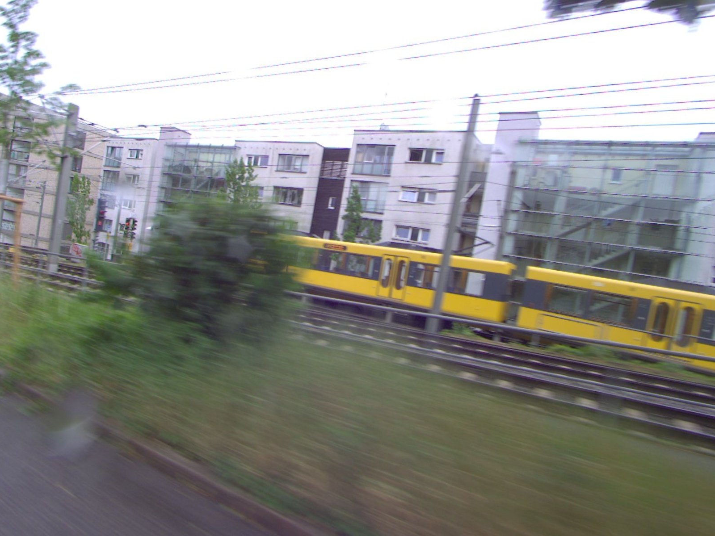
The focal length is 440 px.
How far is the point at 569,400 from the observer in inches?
294

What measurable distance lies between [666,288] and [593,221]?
10.1m

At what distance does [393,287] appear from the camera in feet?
71.8

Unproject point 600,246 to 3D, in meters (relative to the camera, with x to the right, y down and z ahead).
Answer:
(14.45, -1.21, 27.27)

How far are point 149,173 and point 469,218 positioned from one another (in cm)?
3454

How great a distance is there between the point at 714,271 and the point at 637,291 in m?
10.3

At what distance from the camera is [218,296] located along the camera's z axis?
3966 millimetres

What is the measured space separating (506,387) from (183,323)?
18.9 ft

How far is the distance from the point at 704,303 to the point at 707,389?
8.29 metres

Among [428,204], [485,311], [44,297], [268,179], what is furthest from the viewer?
[268,179]

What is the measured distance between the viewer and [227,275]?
3786 mm

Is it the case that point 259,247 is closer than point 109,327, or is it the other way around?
point 259,247

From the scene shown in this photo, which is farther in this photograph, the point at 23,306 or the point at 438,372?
the point at 438,372

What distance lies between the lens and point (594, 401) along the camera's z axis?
7469 millimetres

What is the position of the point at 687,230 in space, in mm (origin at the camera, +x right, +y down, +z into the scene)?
(17092, -1862, 24046)

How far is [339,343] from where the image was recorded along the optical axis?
402cm

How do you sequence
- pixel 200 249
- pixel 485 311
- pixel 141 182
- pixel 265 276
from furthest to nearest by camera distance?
pixel 141 182, pixel 485 311, pixel 265 276, pixel 200 249

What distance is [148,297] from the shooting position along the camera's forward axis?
4109mm

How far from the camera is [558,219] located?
92.7 feet

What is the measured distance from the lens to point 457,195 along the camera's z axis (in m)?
15.5

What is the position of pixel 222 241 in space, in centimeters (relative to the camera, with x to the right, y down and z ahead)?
(-124, -23, 401)

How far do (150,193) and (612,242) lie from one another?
42967 mm

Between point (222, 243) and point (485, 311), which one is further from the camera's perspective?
point (485, 311)
